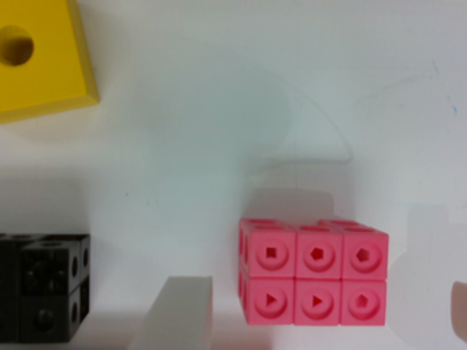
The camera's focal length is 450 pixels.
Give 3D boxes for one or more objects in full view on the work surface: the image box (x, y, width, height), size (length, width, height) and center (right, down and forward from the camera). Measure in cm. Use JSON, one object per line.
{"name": "black cube block", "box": [20, 287, 60, 56], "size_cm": [2.0, 1.8, 3.6], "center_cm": [-7.6, 5.7, 19.7]}
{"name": "pink cube block", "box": [239, 219, 57, 58], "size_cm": [2.1, 2.0, 3.9], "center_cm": [1.3, 3.1, 20.3]}

